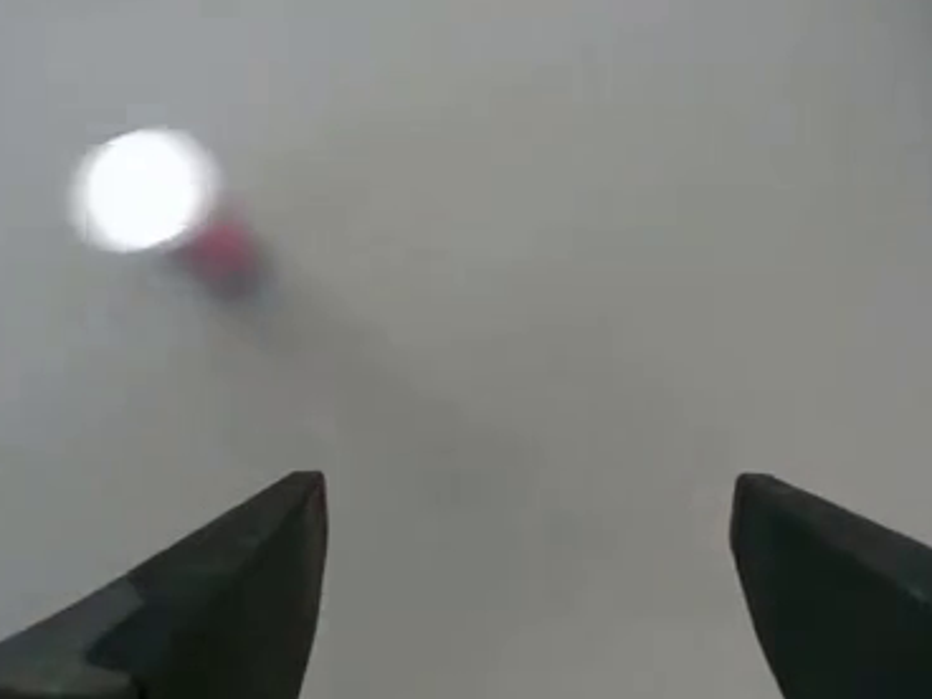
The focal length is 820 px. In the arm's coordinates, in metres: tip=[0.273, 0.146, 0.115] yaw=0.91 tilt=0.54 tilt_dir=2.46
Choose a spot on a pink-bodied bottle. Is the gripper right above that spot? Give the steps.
Pink-bodied bottle: pixel (160, 201)
Where the gripper would land: (493, 517)
Error right in the image ≈ -0.070 m
Error up in the image ≈ 0.062 m
Image right, in the arm's axes = (cos(yaw), sin(yaw)) = (cos(0.91), sin(0.91)) = (0.614, 0.790)
Image up, in the arm's axes = (-sin(yaw), cos(yaw)) = (-0.790, 0.614)
Move = error right × image right + error up × image up = -0.070 × (0.614, 0.790) + 0.062 × (-0.790, 0.614) = (-0.092, -0.017) m
New position = tip + move = (0.273, 0.146) + (-0.092, -0.017) = (0.181, 0.129) m
Length of the move = √((-0.092)² + (-0.017)²) = 0.094 m
Lined up (within 0.02 m)? 0.094 ≥ 0.02, so no
